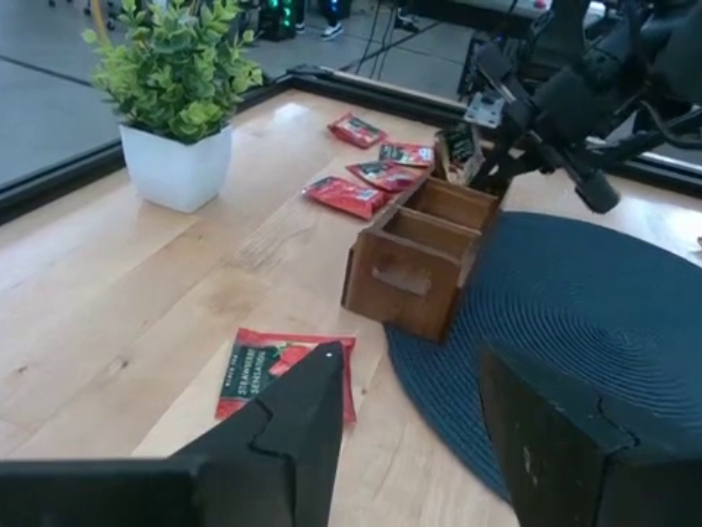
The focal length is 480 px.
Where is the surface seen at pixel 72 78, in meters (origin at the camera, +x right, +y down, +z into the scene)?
(-1.664, -1.105, 2.859)

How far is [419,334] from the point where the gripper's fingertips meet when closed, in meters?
0.227

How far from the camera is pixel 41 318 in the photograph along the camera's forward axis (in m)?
0.296

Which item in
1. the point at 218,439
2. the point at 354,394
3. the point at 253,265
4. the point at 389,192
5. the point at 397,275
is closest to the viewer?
the point at 218,439

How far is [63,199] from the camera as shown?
15.98 inches

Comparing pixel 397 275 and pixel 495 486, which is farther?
pixel 397 275

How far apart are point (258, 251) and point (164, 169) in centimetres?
10.1

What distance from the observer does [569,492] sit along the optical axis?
0.065m

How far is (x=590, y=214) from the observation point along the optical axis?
54.5 cm

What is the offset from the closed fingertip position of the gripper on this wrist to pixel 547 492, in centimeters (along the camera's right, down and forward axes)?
(1.7, 1.5, -3.7)

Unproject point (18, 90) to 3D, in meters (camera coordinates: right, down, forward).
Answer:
(-1.831, -0.954, 2.638)

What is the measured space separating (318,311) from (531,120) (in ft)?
0.805

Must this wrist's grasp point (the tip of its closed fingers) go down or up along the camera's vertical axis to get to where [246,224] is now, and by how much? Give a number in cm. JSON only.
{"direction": "up", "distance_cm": 5.4}

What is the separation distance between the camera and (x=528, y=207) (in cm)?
53.5

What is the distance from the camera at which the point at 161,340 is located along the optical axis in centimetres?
29.5

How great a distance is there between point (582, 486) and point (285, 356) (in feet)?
0.806

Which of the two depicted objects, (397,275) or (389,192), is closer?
(397,275)

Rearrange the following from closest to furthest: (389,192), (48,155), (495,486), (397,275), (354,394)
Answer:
(495,486), (354,394), (397,275), (389,192), (48,155)

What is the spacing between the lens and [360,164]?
0.542m

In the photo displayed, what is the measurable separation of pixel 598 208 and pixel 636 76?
109mm

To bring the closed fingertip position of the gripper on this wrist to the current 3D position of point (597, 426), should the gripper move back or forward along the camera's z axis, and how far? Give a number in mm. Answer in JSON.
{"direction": "back", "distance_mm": 47}

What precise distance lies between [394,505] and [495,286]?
8.59 inches

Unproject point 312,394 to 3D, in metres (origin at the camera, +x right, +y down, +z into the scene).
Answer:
(-0.006, 0.021, 0.076)

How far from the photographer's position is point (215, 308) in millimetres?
326

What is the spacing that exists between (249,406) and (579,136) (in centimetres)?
38.3

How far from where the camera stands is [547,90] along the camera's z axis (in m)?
0.379
